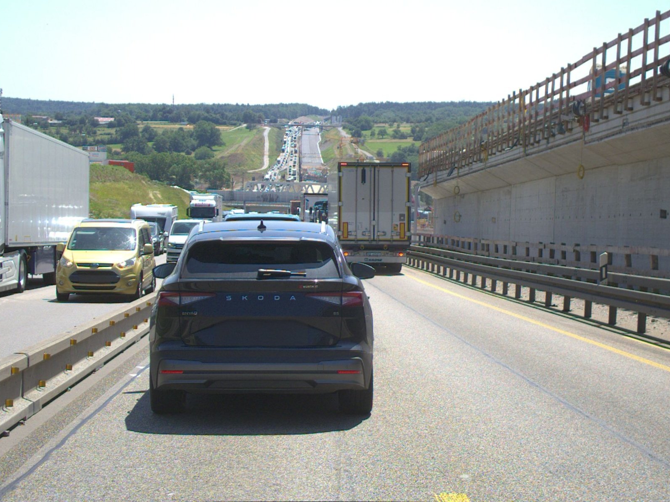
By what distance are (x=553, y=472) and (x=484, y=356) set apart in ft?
27.9

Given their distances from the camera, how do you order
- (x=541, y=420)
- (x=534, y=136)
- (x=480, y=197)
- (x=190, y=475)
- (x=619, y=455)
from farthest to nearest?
(x=480, y=197)
(x=534, y=136)
(x=541, y=420)
(x=619, y=455)
(x=190, y=475)

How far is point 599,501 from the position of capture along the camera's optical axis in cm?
825

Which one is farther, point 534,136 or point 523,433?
point 534,136

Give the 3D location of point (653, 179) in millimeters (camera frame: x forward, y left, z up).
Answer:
(37382, -8271, 1836)

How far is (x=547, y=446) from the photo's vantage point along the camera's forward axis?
34.0 feet

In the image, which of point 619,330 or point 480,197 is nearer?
point 619,330

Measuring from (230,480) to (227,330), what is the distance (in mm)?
2284

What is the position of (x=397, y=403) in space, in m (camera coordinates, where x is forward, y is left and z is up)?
(12.79, -0.55, -1.35)

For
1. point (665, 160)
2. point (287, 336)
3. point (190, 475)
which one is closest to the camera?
point (190, 475)

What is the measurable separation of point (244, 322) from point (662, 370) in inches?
283

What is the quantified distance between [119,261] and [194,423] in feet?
65.6

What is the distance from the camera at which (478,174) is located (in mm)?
66979

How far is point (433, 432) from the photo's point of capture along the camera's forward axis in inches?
432

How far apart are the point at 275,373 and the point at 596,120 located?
3061 centimetres

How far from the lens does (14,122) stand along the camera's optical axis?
32.0 metres

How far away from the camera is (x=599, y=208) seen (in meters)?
44.9

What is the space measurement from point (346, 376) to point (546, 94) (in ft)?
126

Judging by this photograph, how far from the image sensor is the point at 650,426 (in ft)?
37.5

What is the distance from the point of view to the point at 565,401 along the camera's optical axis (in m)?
13.1

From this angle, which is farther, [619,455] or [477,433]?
[477,433]

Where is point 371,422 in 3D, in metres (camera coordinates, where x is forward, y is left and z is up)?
(11.47, -0.29, -1.36)

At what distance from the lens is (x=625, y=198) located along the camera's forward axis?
41.3m
